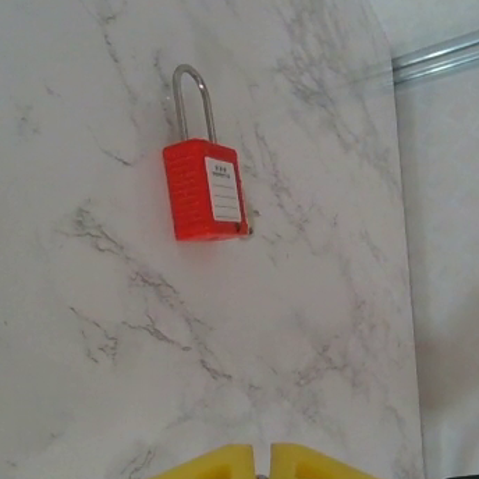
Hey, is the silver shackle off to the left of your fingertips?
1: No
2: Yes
2

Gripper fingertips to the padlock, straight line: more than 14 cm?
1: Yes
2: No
1

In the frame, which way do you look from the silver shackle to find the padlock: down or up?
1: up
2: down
2

